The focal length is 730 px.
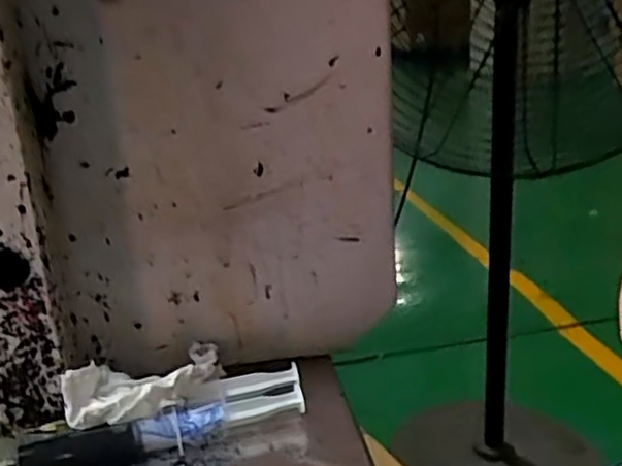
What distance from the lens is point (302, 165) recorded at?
419 millimetres

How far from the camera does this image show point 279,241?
435 millimetres

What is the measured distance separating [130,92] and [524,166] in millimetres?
1010

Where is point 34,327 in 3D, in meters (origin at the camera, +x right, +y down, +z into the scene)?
(-0.147, 0.050, 0.382)

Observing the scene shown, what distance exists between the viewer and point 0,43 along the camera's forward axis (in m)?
0.333

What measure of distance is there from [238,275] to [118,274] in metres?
0.071

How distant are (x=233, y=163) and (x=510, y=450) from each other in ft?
4.260

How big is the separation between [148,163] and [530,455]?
4.357 ft

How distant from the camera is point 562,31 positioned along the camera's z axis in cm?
107.6

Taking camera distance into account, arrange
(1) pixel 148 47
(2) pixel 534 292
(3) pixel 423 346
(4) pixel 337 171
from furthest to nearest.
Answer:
1. (2) pixel 534 292
2. (3) pixel 423 346
3. (4) pixel 337 171
4. (1) pixel 148 47

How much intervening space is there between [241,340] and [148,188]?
0.114 m

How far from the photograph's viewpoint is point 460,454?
5.193 feet

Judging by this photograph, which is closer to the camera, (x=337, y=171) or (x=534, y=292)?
(x=337, y=171)

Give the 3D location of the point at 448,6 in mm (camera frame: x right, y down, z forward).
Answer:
(215, -356, 1150)

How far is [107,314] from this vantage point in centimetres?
43.2

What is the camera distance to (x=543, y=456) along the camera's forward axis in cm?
150.4

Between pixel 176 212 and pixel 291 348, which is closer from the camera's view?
pixel 176 212

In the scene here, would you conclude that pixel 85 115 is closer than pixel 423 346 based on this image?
Yes

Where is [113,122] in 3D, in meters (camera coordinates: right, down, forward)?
(-0.108, -0.061, 0.395)

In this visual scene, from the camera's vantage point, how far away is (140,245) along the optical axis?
1.380ft

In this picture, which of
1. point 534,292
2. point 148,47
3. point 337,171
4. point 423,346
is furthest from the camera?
point 534,292

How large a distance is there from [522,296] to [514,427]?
0.868 m

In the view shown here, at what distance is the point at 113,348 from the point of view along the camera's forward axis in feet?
1.440
